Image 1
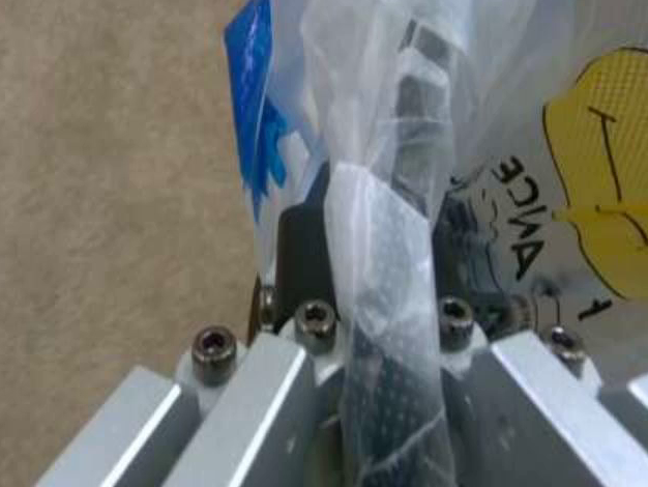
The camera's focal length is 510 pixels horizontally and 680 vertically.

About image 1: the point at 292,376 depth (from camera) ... 8.4 cm.
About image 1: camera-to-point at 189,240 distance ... 47.7 cm.
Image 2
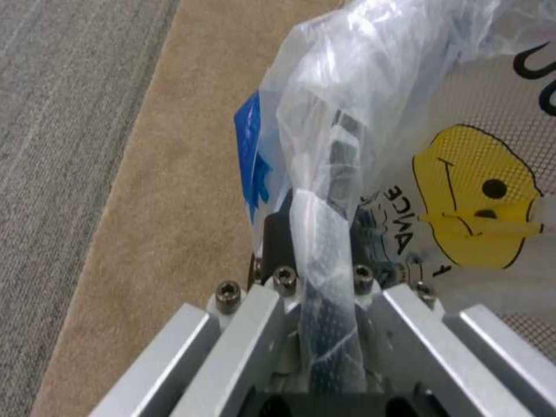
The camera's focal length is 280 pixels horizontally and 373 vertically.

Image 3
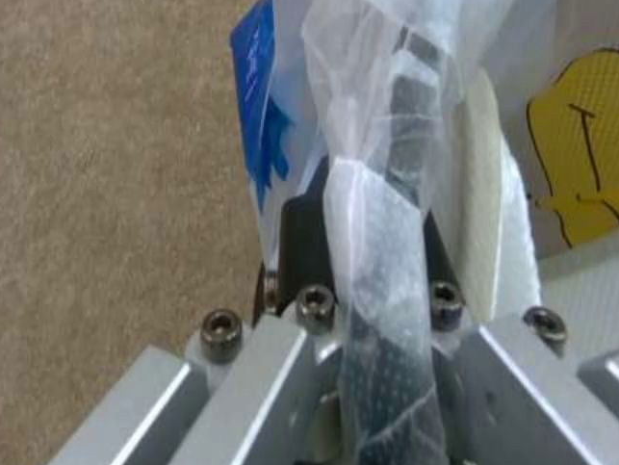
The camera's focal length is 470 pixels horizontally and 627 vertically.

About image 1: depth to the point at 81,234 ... 45.5 cm.
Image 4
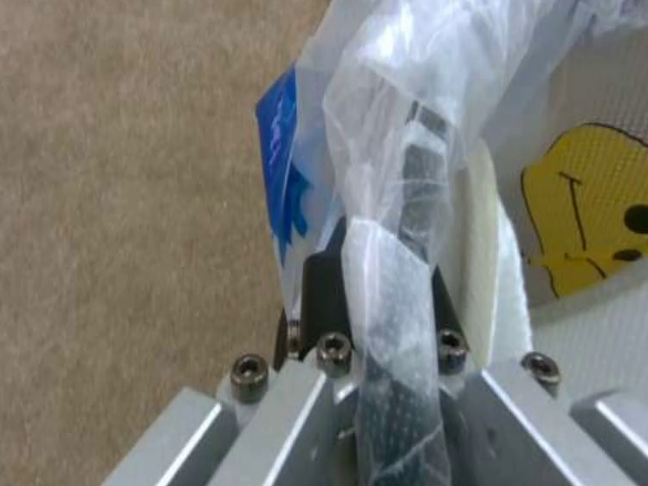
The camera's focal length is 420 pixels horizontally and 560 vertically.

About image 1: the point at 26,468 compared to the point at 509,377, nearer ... The point at 509,377.
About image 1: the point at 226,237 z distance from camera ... 48.7 cm.
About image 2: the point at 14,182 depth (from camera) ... 43.1 cm.
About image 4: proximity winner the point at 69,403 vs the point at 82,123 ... The point at 69,403.
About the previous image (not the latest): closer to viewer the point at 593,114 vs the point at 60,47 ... The point at 593,114.
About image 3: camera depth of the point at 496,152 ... 13.1 cm.
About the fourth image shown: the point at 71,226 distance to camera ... 39.9 cm.
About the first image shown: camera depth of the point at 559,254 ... 25.7 cm.
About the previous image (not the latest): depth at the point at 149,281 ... 38.7 cm.
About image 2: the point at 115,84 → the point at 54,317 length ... 32.1 cm.
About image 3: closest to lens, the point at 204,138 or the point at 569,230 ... The point at 569,230.
